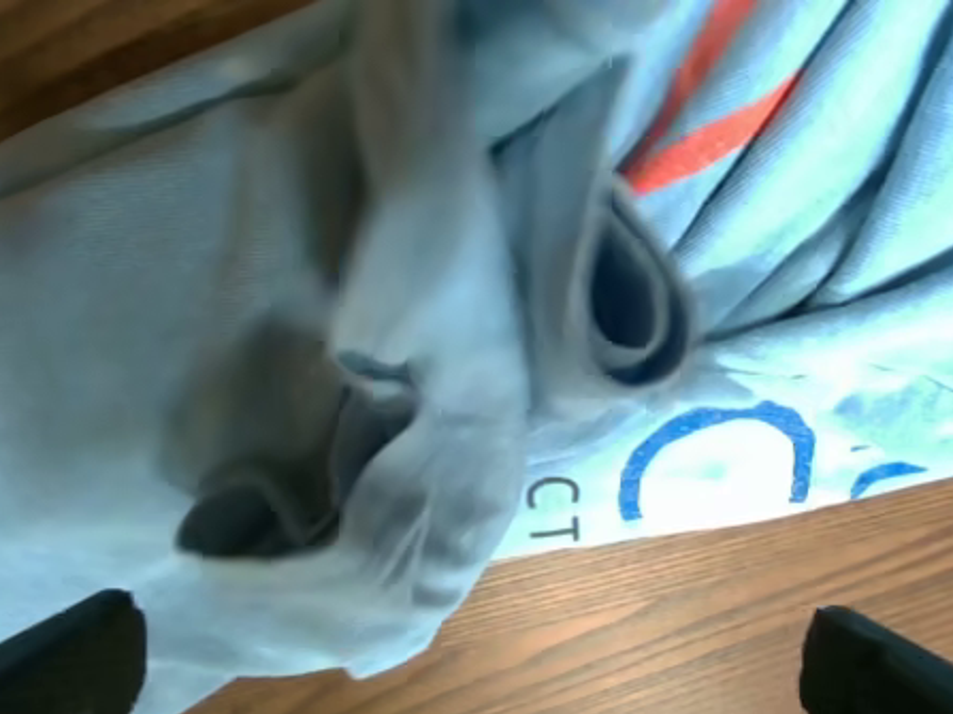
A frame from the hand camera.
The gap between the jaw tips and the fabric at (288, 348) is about 7.3 cm.
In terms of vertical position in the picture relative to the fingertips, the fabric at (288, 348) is further up.
